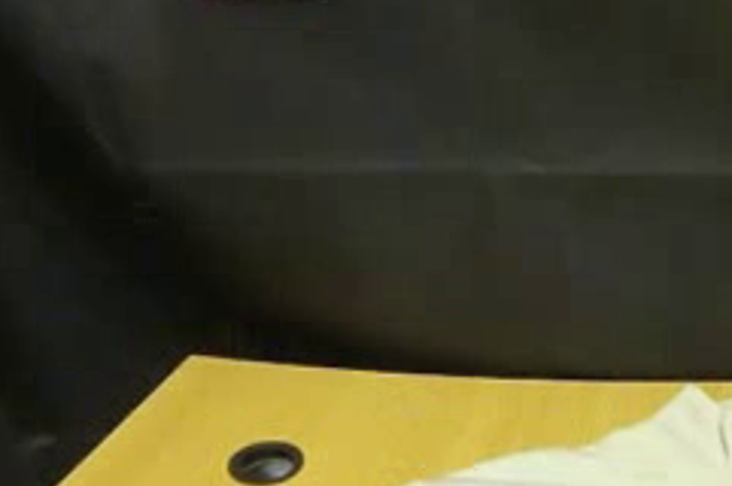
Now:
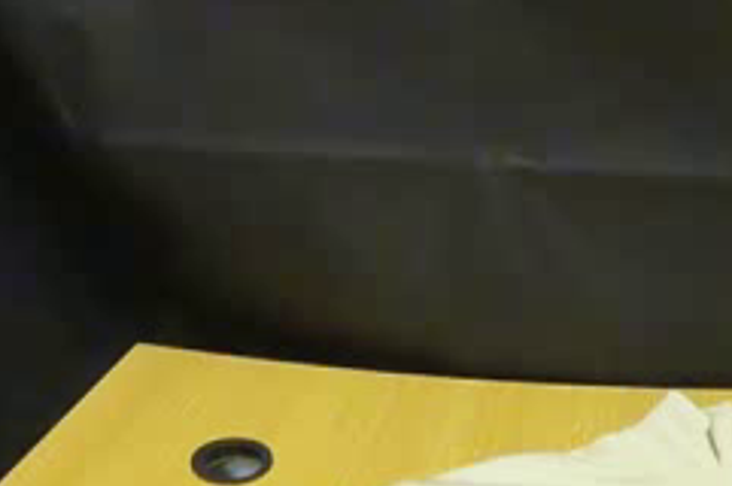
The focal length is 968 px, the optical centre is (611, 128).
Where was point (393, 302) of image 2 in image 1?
[423, 307]
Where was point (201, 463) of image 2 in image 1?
[239, 466]
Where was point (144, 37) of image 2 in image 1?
[168, 70]
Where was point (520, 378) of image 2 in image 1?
[550, 376]
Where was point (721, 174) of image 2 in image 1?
[724, 171]
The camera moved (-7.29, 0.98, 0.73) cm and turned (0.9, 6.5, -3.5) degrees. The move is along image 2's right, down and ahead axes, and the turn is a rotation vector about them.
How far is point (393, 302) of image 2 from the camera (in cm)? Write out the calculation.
Match in image 1: (423, 307)
Lens distortion: too large to triangulate
Estimated depth ≈ 68.9 cm
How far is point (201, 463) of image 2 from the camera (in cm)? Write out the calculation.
Match in image 1: (239, 466)
Lens distortion: too large to triangulate
Estimated depth ≈ 55.1 cm
